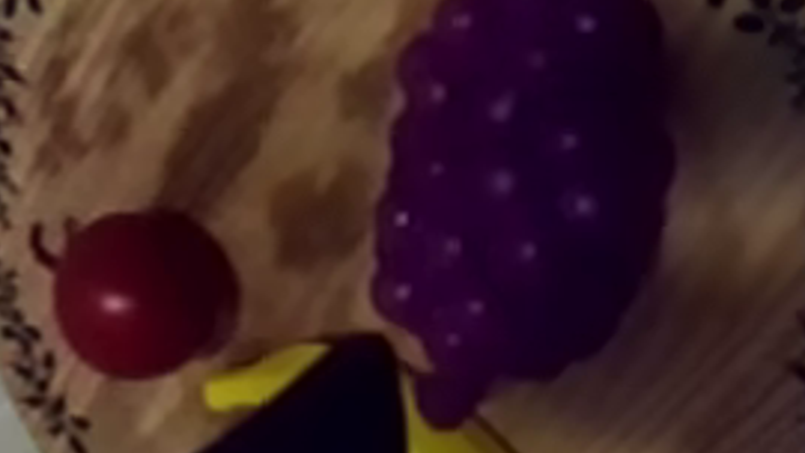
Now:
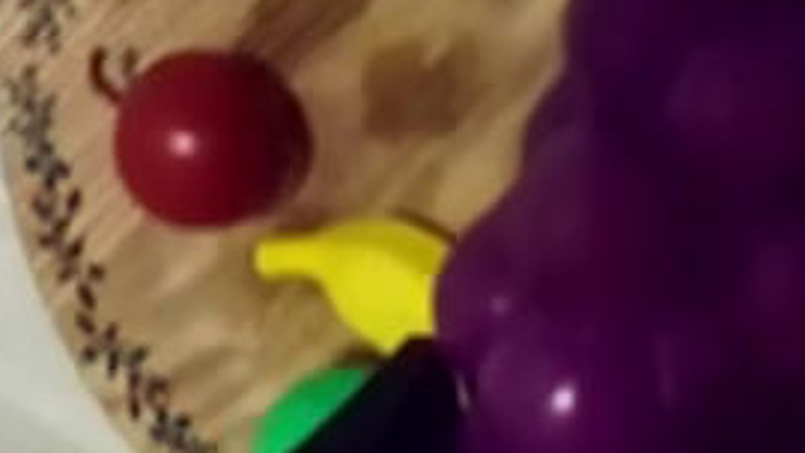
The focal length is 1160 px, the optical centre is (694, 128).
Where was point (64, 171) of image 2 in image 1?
[35, 335]
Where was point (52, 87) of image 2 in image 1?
[10, 261]
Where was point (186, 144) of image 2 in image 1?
[117, 300]
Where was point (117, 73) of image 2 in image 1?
[55, 241]
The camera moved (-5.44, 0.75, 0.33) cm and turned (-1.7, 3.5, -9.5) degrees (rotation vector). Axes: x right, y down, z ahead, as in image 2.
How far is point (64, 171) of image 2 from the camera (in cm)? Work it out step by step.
Same point in image 1: (35, 335)
Lens distortion: too large to triangulate
Depth ≈ 33.2 cm
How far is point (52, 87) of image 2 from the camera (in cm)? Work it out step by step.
Same point in image 1: (10, 261)
Lens distortion: too large to triangulate
Depth ≈ 32.7 cm
